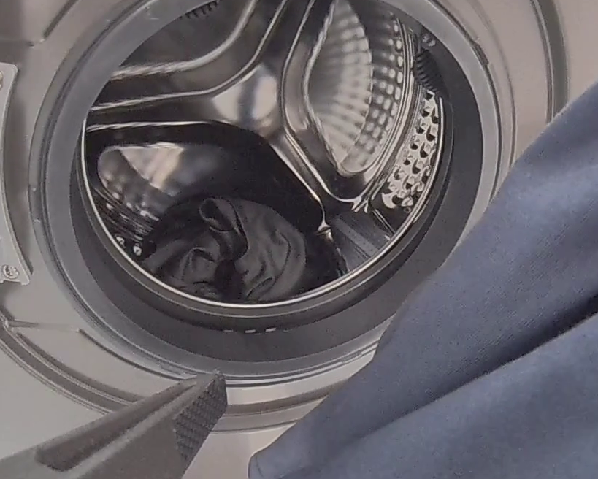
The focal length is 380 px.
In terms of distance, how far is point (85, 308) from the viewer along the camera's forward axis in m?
0.245

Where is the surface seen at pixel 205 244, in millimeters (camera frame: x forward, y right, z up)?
(421, -102, -7)

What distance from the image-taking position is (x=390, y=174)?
57.6 cm

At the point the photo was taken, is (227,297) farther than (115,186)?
No

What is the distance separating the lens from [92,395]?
28.9 cm

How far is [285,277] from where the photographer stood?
40.7 centimetres

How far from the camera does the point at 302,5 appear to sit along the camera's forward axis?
1.377 feet

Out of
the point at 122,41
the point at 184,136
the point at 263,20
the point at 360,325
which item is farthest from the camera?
the point at 184,136

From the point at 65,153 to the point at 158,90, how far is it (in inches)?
11.59

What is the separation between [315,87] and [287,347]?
0.333 m

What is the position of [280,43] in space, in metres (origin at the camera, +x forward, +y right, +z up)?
(0.434, -0.031, 0.238)

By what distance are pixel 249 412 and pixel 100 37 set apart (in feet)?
1.063

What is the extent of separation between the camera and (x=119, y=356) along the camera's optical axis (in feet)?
0.912

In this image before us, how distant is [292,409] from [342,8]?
18.97 inches

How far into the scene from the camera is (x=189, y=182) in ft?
1.696

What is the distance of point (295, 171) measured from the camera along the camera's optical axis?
1.815ft

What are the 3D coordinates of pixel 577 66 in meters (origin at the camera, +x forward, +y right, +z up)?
(0.223, 0.215, 0.134)

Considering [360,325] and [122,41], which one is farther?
[360,325]

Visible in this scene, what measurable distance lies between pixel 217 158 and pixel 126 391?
31.0 centimetres

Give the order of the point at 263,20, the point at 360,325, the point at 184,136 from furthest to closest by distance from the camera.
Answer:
the point at 184,136
the point at 263,20
the point at 360,325

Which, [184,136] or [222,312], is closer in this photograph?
[222,312]

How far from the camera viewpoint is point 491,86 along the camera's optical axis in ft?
0.724

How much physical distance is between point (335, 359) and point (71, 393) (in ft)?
0.716
